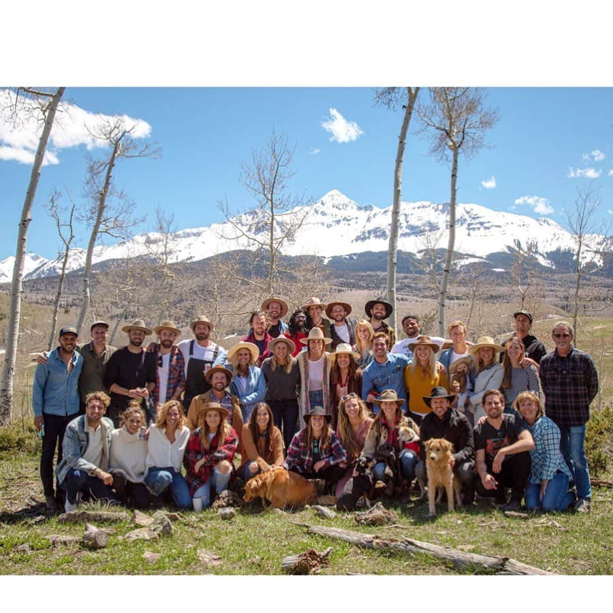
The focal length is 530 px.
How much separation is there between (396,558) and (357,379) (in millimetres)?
3198

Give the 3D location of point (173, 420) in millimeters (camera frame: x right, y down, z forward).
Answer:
(-1763, 1511, 7074)

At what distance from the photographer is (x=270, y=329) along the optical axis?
8.90 meters

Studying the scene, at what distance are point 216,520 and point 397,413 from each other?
106 inches

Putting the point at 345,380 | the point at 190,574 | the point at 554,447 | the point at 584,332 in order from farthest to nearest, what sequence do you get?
the point at 584,332 → the point at 345,380 → the point at 554,447 → the point at 190,574

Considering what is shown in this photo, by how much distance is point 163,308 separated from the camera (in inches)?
1405

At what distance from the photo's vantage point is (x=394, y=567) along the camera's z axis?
16.4ft

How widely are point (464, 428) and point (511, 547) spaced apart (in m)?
1.73

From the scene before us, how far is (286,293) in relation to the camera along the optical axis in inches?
1014

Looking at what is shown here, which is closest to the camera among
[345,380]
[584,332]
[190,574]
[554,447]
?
[190,574]

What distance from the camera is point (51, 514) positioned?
6.84 m

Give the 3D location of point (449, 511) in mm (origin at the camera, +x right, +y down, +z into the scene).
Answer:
(1746, 2505, 6539)

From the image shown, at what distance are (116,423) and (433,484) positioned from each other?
4.44 metres

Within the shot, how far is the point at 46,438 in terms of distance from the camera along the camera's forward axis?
720 cm

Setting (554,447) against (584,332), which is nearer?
(554,447)

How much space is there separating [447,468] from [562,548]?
4.94ft

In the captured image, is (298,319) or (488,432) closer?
(488,432)

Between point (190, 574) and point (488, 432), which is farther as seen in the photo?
point (488, 432)

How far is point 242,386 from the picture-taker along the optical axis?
25.8 feet

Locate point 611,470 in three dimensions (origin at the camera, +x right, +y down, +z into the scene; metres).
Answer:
(4.84, 2.61, 8.48)

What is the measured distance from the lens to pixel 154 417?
7.61 meters

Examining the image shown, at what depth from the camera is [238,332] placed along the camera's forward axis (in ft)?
122

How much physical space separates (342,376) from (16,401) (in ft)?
49.9
